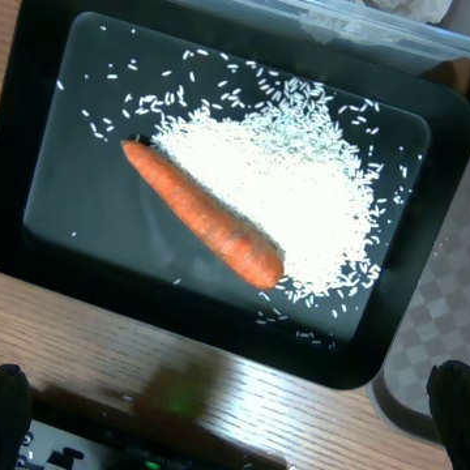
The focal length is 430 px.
So how long's the small orange carrot located at (203,234)? Reply in plain English.
It's about 0.134 m long.
Wider than 0.01 m? I mean the small orange carrot located at (203,234). True or false?
True
Let me know the depth of the small orange carrot located at (203,234). Reply in plain English.
Roughly 0.273 m from the viewpoint.
How far do you reckon the flat black rectangular tray located at (67,196) is from the small orange carrot located at (203,234)? Reply in plain English.
Approximately 0.104 m.
